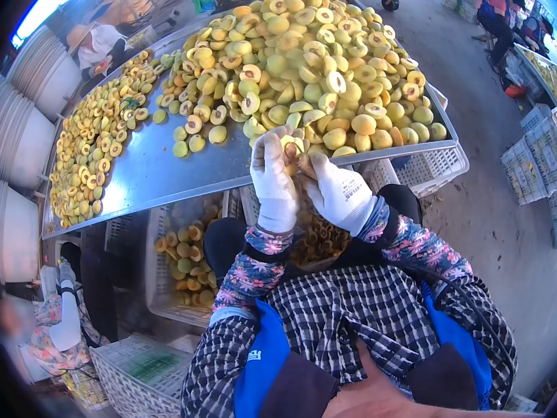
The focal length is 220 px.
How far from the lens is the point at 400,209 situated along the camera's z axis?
0.43 meters

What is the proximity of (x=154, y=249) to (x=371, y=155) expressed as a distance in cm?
81.6

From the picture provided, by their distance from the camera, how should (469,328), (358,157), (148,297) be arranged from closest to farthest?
(469,328)
(358,157)
(148,297)

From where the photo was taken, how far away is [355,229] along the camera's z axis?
30.8 centimetres

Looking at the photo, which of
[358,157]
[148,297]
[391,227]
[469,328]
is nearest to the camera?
[469,328]

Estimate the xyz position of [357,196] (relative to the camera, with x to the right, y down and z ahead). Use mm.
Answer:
(115, -19, 296)

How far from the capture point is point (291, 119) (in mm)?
494

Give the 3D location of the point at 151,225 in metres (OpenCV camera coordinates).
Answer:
(-0.502, 0.070, 0.734)

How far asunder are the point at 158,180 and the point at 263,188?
0.50 metres

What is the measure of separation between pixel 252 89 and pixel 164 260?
0.72 meters

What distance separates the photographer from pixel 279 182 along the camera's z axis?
11.07 inches

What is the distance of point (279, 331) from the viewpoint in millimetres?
231

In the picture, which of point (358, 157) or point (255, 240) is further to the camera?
point (358, 157)

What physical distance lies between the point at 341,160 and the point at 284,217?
23.0 centimetres

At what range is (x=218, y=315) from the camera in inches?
12.21

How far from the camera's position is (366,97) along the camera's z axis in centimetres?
47.2

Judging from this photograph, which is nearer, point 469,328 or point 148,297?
point 469,328

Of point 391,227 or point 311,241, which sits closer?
point 391,227

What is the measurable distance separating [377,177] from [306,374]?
0.75m

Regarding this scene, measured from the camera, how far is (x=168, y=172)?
619mm

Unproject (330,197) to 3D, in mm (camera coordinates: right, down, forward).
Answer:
(73, -17, 295)

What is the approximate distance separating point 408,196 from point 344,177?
275 millimetres

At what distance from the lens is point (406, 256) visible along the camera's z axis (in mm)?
293
